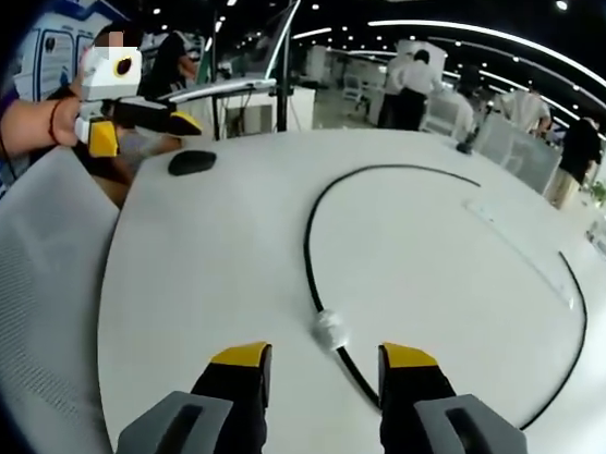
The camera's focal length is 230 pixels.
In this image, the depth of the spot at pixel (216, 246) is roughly 246 mm.
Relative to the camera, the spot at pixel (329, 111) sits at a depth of 4163 mm.
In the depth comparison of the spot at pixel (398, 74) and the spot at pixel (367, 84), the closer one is the spot at pixel (398, 74).
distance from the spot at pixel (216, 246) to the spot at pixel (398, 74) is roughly 3165 mm
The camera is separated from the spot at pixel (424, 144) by 669 mm.
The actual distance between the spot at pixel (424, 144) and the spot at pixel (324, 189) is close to 548 mm.
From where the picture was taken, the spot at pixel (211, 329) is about 169 mm away.
